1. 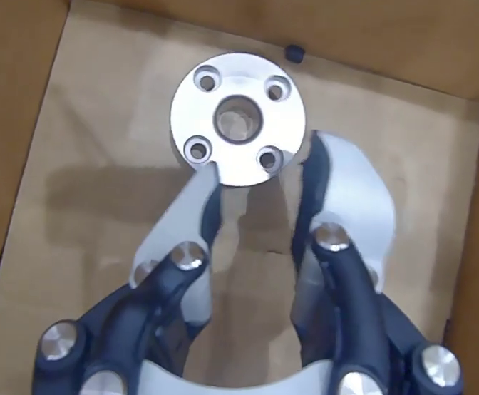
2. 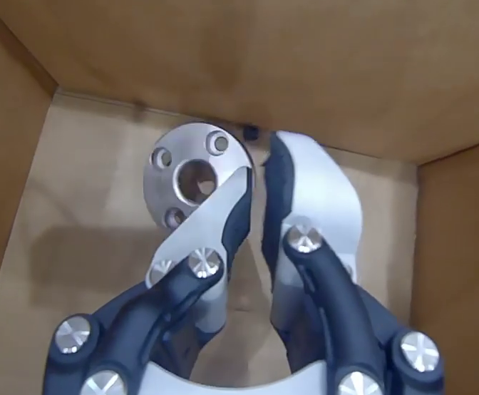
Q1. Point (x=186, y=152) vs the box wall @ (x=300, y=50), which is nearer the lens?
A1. box wall @ (x=300, y=50)

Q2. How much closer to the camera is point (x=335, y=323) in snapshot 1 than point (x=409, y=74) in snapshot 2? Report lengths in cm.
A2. 4.0

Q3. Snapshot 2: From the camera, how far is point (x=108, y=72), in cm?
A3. 15.3

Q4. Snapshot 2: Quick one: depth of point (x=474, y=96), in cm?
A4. 12.1

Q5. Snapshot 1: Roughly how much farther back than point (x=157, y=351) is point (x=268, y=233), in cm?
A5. 8.7

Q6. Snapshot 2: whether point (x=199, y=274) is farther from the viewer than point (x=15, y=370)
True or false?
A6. False

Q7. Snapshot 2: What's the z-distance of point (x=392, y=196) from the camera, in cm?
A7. 20.2

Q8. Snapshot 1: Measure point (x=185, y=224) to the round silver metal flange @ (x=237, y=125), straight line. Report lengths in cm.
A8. 7.1

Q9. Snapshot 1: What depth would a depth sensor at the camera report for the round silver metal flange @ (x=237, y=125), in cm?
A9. 15.5

